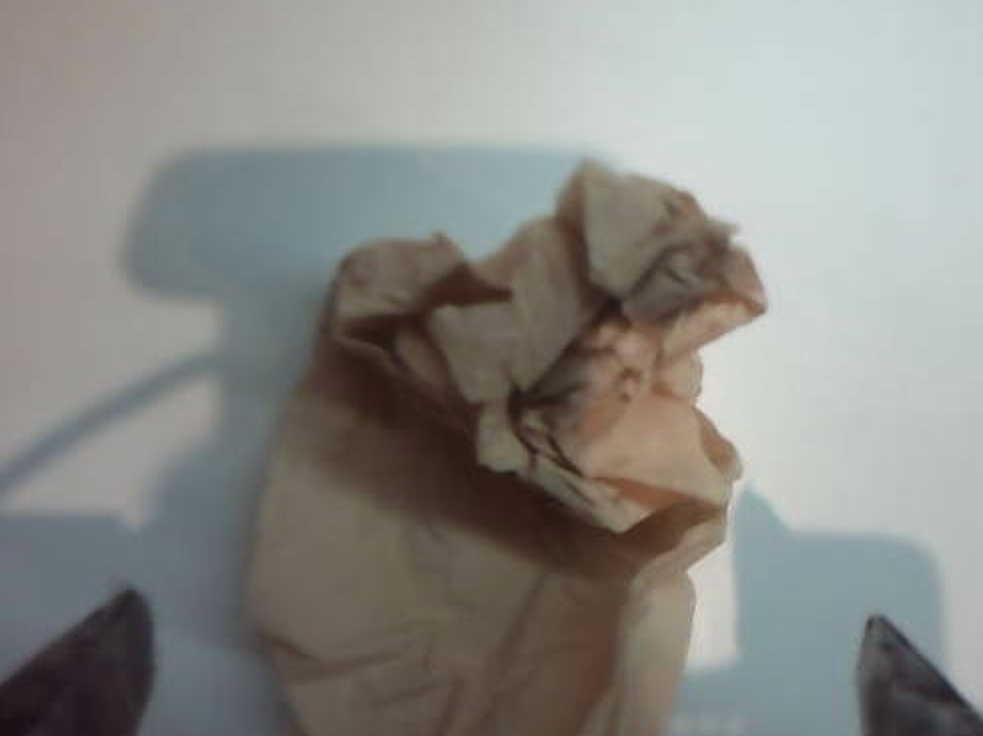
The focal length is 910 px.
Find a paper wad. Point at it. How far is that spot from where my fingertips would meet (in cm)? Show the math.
Where the fingertips would meet: at (502, 620), depth ≈ 9.6 cm
Paper wad: at (452, 478), depth ≈ 14.1 cm
Forward = object depth − fingertip depth = 14.1 − 9.6 = 4.5 cm
Right of the fingertips ≈ -1.2 cm
Down from the fingertips ≈ -0.4 cm
Total distance = √(forward² + right² + down²) = √(4.5² + (-1.2)² + (-0.4)²) = 4.7 cm
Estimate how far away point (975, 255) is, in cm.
16.0
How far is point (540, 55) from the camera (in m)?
0.162
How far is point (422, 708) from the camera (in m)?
0.127
